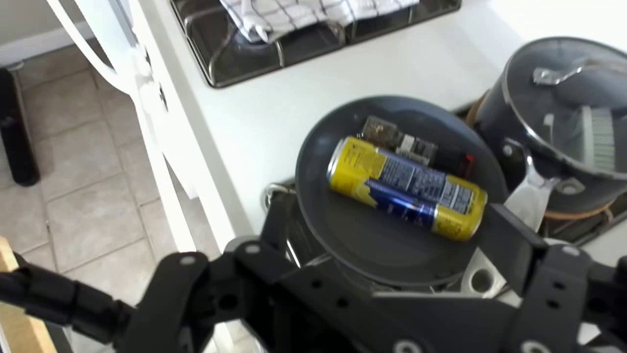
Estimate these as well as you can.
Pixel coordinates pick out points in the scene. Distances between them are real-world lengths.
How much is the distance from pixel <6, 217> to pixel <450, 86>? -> It comes to 157 cm.
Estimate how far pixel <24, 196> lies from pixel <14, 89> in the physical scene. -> It's about 53 cm.
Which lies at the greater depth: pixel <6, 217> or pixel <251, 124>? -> Pixel <6, 217> is further away.
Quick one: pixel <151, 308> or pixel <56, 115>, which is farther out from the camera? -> It's pixel <56, 115>.
